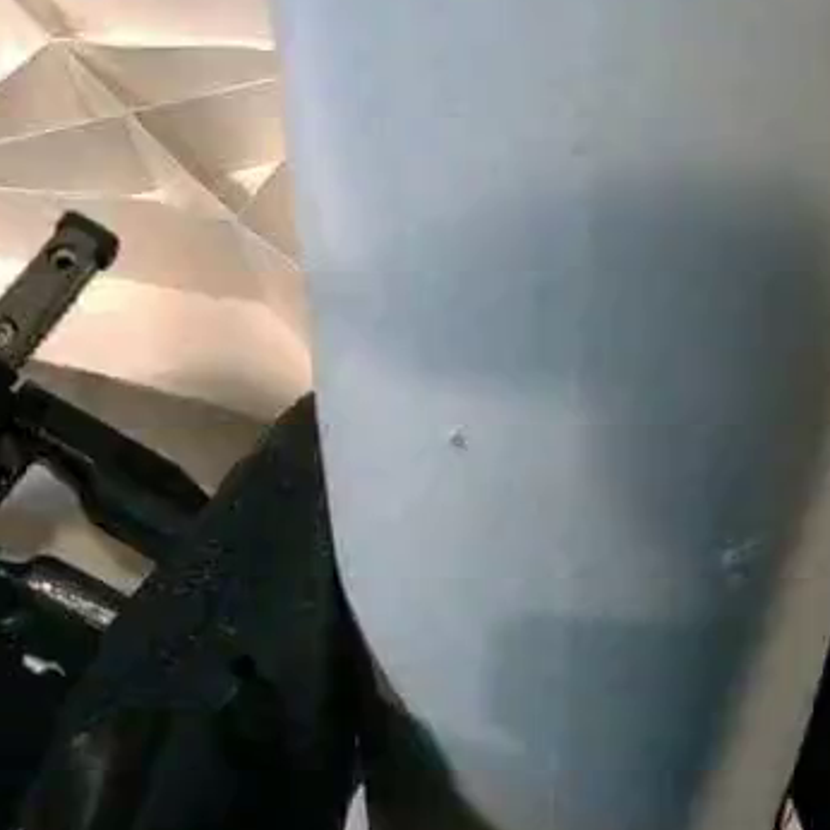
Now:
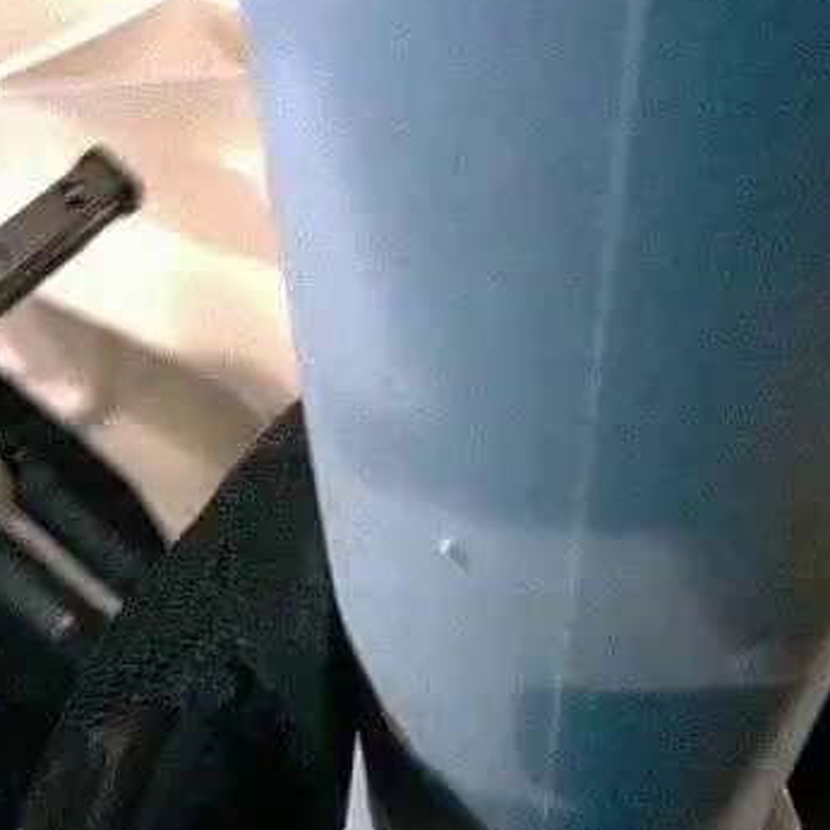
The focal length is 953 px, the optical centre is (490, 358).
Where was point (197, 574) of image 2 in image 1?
on the gripper
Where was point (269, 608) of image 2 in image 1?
on the gripper
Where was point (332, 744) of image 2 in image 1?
on the gripper
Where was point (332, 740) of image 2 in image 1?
on the gripper
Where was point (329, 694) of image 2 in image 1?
on the gripper
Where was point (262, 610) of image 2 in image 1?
on the gripper
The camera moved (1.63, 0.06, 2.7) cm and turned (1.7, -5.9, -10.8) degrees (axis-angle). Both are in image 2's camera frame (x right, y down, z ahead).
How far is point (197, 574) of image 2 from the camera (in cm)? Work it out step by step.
Match in image 1: it moves with the camera, so can't triangulate
Depth ≈ 6.9 cm
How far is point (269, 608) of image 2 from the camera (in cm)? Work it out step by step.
Match in image 1: it moves with the camera, so can't triangulate
Depth ≈ 6.7 cm
